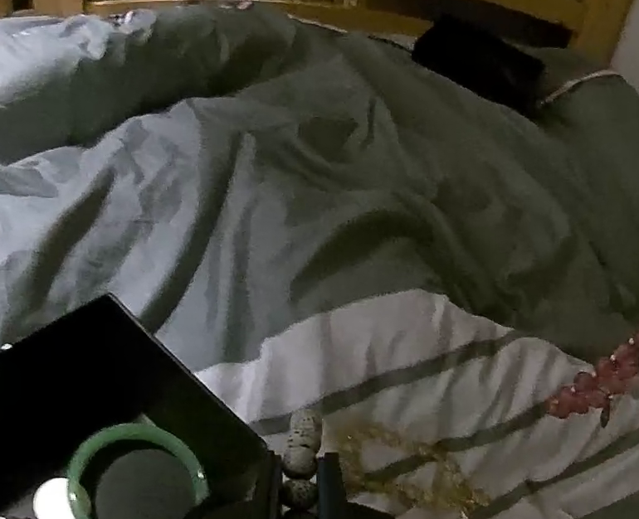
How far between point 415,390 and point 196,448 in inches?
4.88

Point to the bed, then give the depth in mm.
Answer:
[389,197], 376 mm

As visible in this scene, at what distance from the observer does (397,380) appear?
10.87 inches

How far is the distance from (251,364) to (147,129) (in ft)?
0.809

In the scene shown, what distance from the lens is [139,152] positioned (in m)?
0.380

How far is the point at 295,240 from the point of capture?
325mm

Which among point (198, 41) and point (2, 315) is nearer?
point (2, 315)

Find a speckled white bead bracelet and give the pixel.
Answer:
(304, 442)

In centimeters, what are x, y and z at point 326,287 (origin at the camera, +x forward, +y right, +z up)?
(29.9, 0.4, -1.6)

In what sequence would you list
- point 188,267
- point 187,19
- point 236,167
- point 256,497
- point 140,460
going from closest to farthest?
1. point 256,497
2. point 140,460
3. point 188,267
4. point 236,167
5. point 187,19

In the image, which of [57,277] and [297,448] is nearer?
[297,448]

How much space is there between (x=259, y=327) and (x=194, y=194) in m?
0.131

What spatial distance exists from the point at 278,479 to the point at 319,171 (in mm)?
364

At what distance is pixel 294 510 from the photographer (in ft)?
0.340

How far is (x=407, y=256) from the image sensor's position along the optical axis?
339mm

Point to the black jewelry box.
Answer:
(41, 396)

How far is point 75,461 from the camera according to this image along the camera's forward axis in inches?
8.75

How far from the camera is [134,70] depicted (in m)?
0.435

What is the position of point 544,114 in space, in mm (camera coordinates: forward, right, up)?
(687, 329, 225)

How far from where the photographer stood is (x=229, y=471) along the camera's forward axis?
237 mm
